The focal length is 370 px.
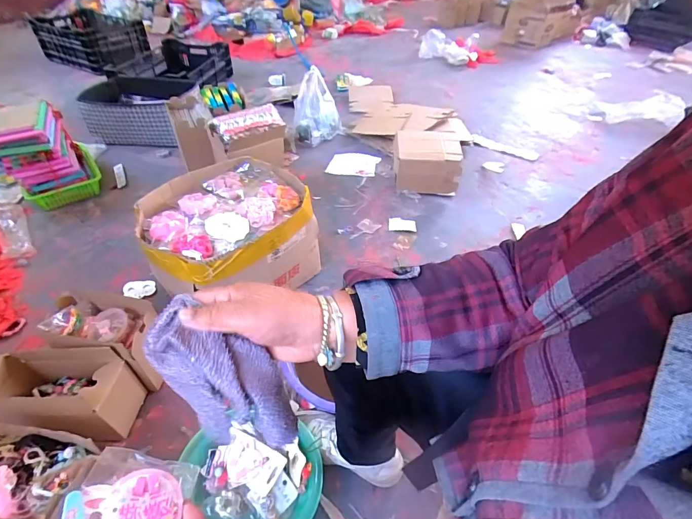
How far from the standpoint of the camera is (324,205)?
52.46 inches

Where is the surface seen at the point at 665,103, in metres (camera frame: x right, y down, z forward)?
(1.670, -0.822, 2.032)

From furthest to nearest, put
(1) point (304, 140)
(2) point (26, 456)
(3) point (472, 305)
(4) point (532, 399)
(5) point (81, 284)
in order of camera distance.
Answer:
(1) point (304, 140) > (5) point (81, 284) > (2) point (26, 456) > (3) point (472, 305) > (4) point (532, 399)

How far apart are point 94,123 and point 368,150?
123.8 cm

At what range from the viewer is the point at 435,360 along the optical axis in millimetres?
327

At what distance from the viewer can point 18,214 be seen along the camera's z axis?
1221mm

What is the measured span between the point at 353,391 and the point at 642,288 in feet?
1.207

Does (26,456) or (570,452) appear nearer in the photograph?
(570,452)

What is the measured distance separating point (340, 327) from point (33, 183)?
1443mm

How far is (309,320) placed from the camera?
0.958 ft

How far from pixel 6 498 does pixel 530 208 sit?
1.554 metres

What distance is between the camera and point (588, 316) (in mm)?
245

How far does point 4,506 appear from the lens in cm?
47.4

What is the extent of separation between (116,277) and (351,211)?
796 millimetres

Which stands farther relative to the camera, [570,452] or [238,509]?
[238,509]

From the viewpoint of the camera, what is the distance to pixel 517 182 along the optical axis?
1.509 meters

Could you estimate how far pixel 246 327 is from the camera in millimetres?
278

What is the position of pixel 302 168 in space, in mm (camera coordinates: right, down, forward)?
(-174, -353, 1424)

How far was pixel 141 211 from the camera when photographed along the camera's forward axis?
0.846 m

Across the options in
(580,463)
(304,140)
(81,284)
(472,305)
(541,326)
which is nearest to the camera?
(580,463)

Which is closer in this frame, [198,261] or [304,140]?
[198,261]

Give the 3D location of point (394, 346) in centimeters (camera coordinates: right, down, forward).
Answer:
(4.0, 7.2, 30.6)

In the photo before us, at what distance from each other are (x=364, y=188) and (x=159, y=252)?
86.2 centimetres
